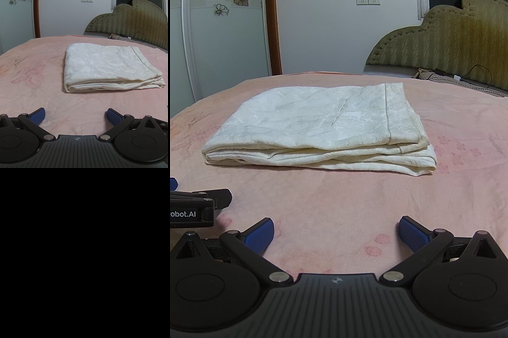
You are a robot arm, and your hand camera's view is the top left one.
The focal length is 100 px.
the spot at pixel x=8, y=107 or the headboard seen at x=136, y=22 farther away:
the headboard seen at x=136, y=22
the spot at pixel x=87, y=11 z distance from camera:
47 in
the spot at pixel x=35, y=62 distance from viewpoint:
10 in
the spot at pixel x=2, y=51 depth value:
27 in
